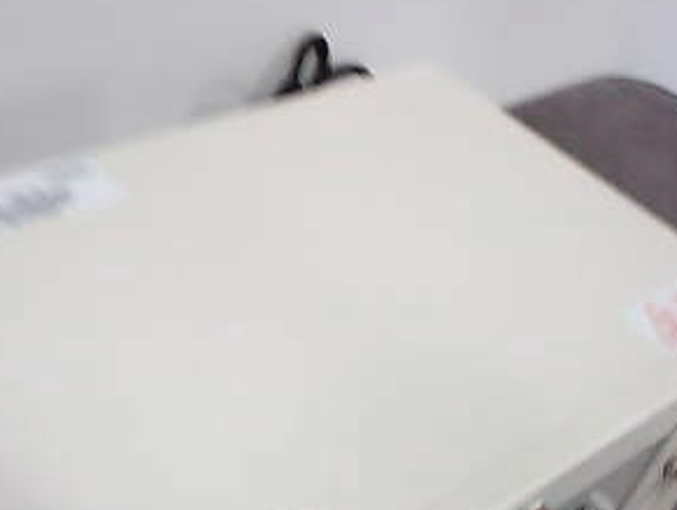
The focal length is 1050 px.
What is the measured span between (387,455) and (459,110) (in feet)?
0.685

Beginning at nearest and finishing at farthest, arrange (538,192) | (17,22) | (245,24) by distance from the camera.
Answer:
(538,192), (17,22), (245,24)

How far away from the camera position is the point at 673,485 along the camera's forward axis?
1.439 feet

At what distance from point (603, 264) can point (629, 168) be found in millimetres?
498

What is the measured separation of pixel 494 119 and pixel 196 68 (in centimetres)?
25.3

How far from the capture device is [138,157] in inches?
15.52

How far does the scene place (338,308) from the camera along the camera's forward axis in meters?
0.349

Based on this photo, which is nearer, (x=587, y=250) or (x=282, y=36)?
(x=587, y=250)

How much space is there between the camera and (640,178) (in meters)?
0.865

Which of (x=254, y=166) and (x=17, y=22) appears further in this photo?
(x=17, y=22)

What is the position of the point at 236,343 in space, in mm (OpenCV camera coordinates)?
(-32, 28, 326)

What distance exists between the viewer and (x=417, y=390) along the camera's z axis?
0.325 metres

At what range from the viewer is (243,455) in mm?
291

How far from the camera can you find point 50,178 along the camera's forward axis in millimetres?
374

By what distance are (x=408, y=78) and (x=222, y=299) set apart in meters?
0.183

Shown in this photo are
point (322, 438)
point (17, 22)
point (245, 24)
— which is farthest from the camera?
point (245, 24)

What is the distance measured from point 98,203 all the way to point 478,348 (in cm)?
13.9

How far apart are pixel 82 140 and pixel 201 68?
0.088m

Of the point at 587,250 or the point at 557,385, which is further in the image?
the point at 587,250

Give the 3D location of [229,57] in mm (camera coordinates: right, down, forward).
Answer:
(-69, -123, 671)

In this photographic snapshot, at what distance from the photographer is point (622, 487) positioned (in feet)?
1.285

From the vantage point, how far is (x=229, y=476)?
28.5 cm

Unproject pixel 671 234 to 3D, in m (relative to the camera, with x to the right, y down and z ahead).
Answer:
(0.131, -0.008, 0.423)
